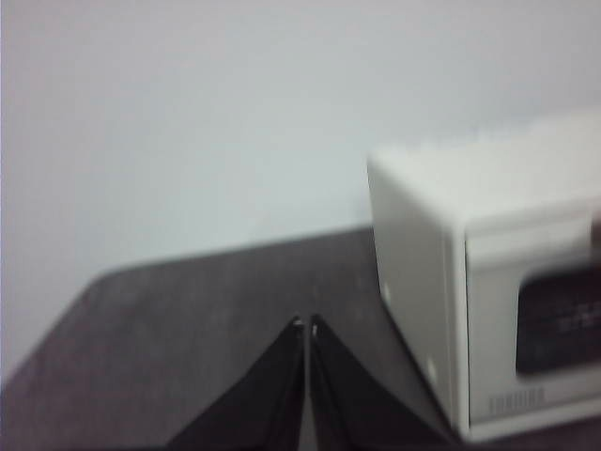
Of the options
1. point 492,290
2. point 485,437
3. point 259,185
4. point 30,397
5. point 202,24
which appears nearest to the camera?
point 492,290

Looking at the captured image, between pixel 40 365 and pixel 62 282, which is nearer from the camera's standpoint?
pixel 40 365

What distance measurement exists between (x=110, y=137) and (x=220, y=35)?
237mm

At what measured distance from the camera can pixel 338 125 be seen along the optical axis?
2.297 ft

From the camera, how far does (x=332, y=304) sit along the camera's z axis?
556mm

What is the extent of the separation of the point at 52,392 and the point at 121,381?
0.079 metres

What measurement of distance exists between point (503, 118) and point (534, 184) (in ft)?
1.680

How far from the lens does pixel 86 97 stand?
0.656 meters

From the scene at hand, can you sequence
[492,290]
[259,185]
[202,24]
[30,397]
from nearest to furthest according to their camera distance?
1. [492,290]
2. [30,397]
3. [202,24]
4. [259,185]

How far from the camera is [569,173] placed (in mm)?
278

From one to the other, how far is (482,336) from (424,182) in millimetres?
110

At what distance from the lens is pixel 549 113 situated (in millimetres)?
723

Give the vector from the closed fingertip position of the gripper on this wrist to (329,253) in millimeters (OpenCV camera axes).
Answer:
(35, 18, 566)

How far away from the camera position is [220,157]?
0.706 m

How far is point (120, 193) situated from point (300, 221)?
0.308 m

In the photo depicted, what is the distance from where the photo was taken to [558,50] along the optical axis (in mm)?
683

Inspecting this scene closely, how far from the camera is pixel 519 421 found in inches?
12.07

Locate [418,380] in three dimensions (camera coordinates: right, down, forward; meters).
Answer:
(0.106, 0.147, 0.410)

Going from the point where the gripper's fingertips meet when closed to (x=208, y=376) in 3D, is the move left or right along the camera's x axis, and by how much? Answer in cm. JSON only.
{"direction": "left", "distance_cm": 10.8}

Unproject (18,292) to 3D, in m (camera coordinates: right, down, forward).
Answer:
(-0.519, 0.119, 0.768)

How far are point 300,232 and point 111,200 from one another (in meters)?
0.326

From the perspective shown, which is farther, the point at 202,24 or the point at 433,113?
the point at 433,113

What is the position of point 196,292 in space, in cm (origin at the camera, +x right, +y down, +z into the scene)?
(-16.8, 10.1, 64.5)

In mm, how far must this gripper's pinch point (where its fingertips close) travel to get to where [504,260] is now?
164

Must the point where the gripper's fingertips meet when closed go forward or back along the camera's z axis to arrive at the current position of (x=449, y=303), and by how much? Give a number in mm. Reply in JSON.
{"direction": "forward", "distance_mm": 135}

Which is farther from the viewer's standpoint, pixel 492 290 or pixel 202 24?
pixel 202 24

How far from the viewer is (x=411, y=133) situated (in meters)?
0.716
